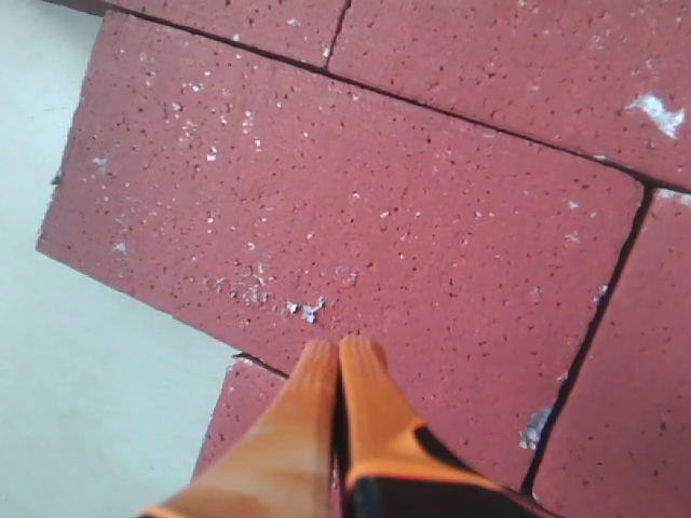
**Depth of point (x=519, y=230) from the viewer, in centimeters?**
19.1

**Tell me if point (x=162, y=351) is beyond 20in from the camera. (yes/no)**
No

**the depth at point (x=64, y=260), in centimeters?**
25.2

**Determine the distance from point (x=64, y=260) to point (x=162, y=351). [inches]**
2.9

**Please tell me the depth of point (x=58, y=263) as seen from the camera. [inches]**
12.5

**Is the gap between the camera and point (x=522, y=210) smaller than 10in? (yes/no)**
Yes

